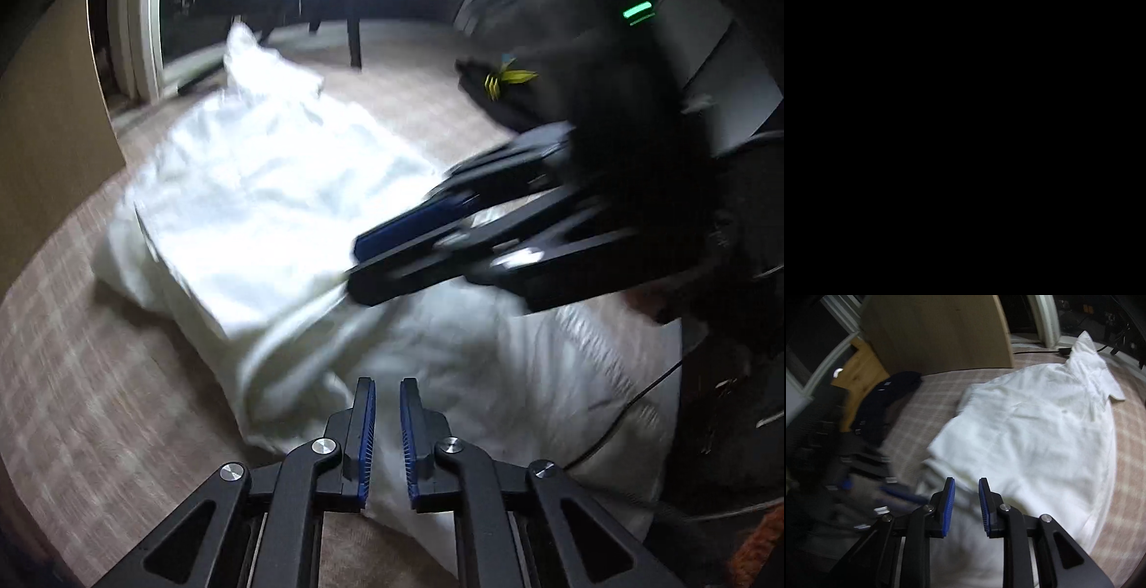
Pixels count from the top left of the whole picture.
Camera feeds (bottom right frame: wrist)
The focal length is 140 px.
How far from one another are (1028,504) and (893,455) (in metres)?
0.299

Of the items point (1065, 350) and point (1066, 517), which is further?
point (1065, 350)

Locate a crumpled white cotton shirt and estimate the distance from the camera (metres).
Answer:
[1033, 435], 0.152 metres

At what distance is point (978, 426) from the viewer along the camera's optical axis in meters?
0.178

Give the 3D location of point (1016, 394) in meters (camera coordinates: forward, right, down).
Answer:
(0.188, 0.077, -0.078)

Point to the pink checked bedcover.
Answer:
(1128, 452)

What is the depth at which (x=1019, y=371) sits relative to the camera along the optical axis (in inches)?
8.28

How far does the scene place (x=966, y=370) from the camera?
12.61 inches

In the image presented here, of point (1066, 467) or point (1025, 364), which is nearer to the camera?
point (1066, 467)

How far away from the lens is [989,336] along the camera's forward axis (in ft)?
0.681

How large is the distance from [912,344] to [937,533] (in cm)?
44.6

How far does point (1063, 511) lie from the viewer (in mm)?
99

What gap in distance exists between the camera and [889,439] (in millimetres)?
339

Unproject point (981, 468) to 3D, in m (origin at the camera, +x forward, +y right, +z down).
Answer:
(0.148, 0.017, 0.024)

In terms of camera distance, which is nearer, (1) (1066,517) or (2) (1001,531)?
(2) (1001,531)

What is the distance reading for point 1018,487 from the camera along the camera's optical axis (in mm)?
125

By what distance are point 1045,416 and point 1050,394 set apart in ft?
0.149

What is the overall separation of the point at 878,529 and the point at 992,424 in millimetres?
167

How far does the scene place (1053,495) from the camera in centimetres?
11.3
